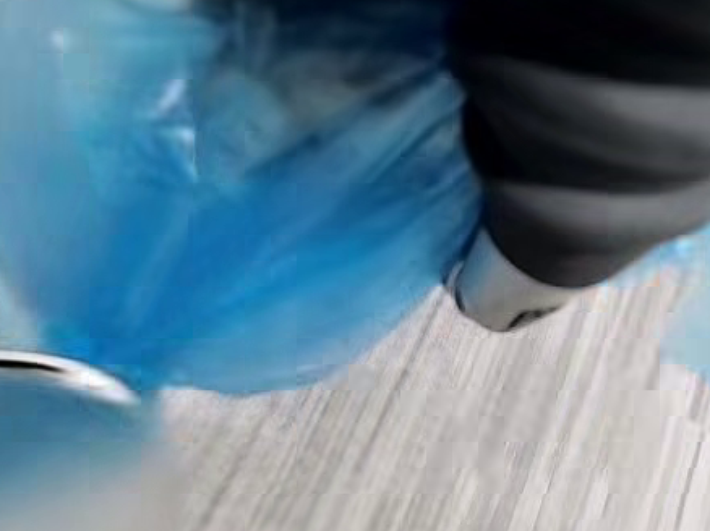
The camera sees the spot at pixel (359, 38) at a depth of 83 millimetres.
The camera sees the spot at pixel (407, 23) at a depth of 78 millimetres.
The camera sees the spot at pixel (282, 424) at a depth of 590 millimetres.
